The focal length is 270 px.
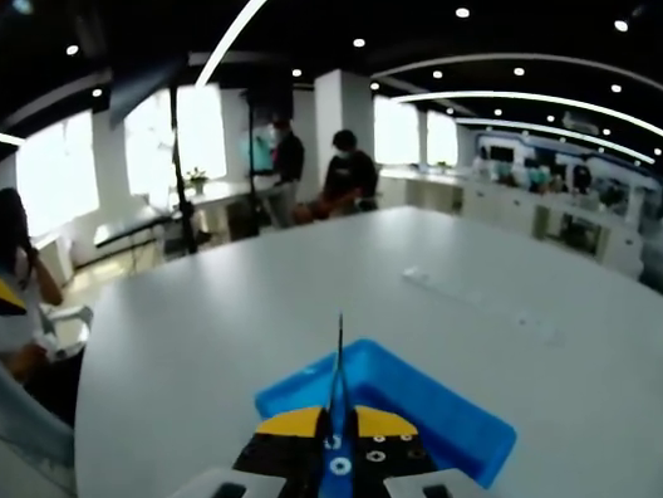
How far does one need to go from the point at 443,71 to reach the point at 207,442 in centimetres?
505.4

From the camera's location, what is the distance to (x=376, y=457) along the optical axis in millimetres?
58

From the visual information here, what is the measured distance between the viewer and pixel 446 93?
409.5cm

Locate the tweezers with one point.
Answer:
[338,365]

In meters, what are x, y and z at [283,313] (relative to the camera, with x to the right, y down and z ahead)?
(-0.074, 0.097, 0.390)

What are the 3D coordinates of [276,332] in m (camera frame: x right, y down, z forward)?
(-0.076, 0.114, 0.347)

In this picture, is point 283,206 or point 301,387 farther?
point 283,206

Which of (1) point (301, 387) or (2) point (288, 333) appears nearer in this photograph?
(1) point (301, 387)

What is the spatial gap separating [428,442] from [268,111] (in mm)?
1887

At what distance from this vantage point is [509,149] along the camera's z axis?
382.7cm

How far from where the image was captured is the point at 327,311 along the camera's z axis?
0.394m

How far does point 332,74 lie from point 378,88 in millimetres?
1588

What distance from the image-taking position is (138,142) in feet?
10.045

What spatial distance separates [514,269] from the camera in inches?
19.88

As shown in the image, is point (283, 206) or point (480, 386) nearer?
point (480, 386)

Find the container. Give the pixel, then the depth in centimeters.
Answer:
(457, 423), 16.4 centimeters

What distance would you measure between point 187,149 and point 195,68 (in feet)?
4.564

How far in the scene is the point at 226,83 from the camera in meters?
3.586

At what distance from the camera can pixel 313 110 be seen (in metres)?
4.447
